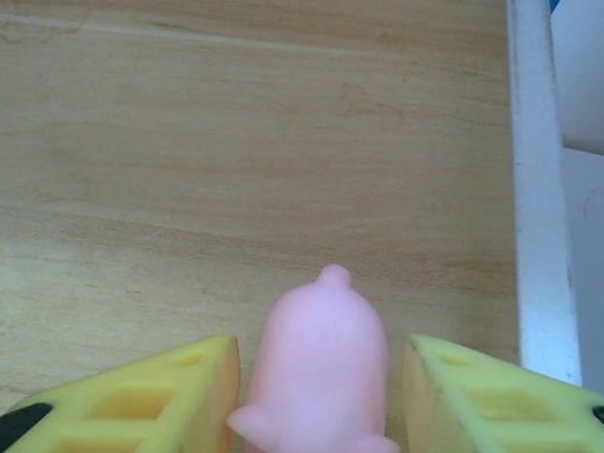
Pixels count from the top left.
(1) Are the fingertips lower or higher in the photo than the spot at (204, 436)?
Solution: higher
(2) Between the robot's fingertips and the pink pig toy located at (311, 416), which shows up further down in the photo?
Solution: the pink pig toy located at (311, 416)
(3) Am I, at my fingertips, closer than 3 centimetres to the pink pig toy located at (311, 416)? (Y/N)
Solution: Y
